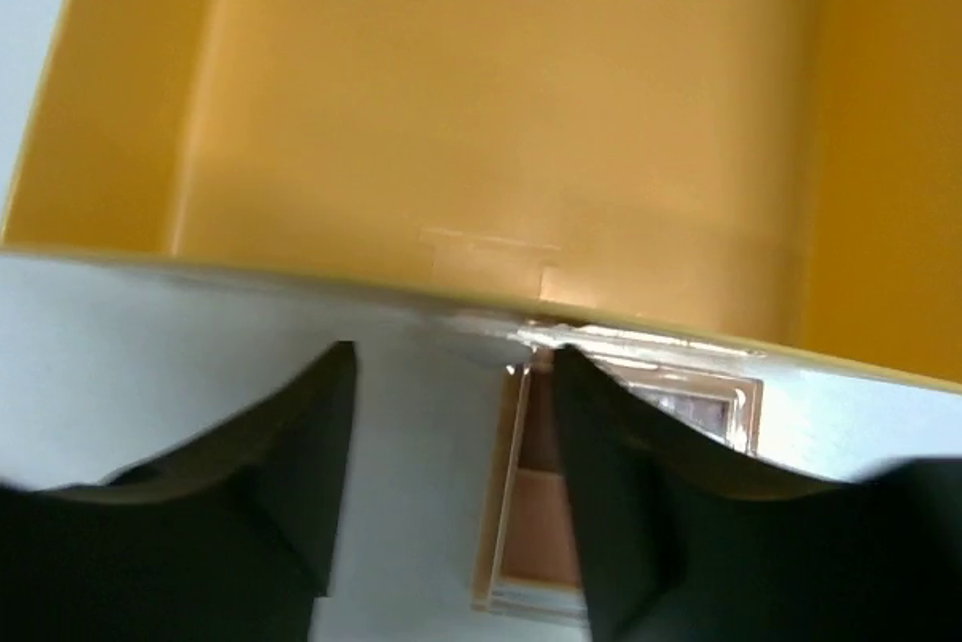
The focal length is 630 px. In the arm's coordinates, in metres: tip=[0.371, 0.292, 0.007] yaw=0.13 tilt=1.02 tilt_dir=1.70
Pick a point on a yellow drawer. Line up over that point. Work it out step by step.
Yellow drawer: at (502, 85)
Spot straight below the gripper: (454, 360)
Offset right in the picture ≈ 0.013 m
Offset up in the picture ≈ 0.078 m
Picture right, in the arm's axes = (cos(yaw), sin(yaw)) = (cos(0.13), sin(0.13)) = (0.992, 0.130)
Picture up, in the arm's axes = (-sin(yaw), cos(yaw)) = (-0.130, 0.992)
Move = offset right * picture right + offset up * picture up = 0.013 * (0.992, 0.130) + 0.078 * (-0.130, 0.992) = (0.003, 0.079) m
New position = tip + move = (0.371, 0.292) + (0.003, 0.079) = (0.374, 0.371) m
Distance to move = sqrt(0.003^2 + 0.079^2) = 0.079 m
Already lined up (within 0.02 m)? 0.079 >= 0.02, so no
